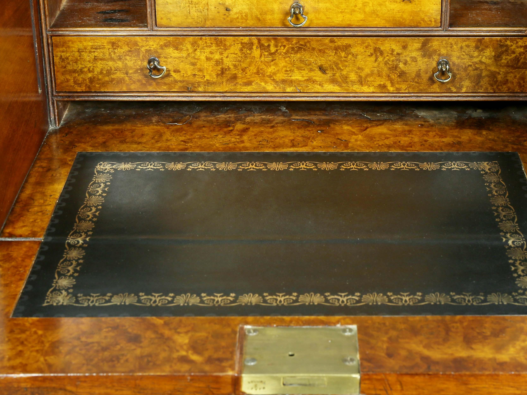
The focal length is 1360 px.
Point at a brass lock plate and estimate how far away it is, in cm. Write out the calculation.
Location: (300, 361)
Opposite edges: (240, 360), (358, 361)
Size in pixels = sqrt((358 - 240)^2 + (361 - 360)^2) = 118 px
Physical size: about 8.6 cm
Depth = focal length * physical size / size in pixels = 1360 * 8.6 / 118 = 99.1 cm
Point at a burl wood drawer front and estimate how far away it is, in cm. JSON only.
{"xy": [294, 63], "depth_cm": 131.6}
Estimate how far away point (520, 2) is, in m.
1.360
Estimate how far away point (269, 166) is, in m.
1.243
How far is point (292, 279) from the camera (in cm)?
107.7
